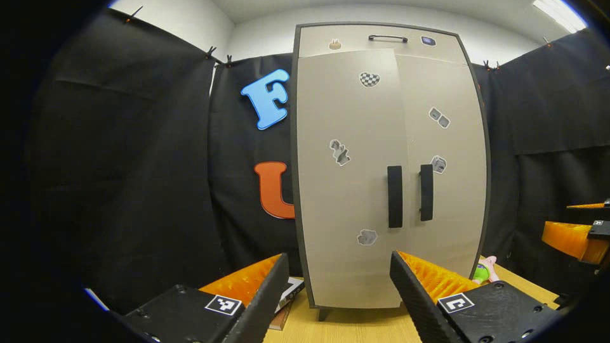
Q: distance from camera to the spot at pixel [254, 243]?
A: 1.047 m from the camera.
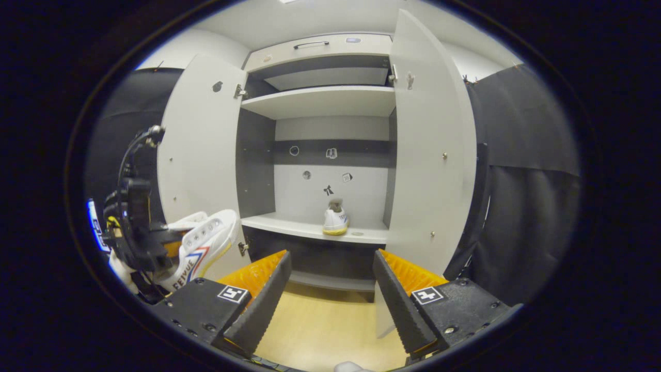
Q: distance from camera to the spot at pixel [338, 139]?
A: 0.634 m from the camera.
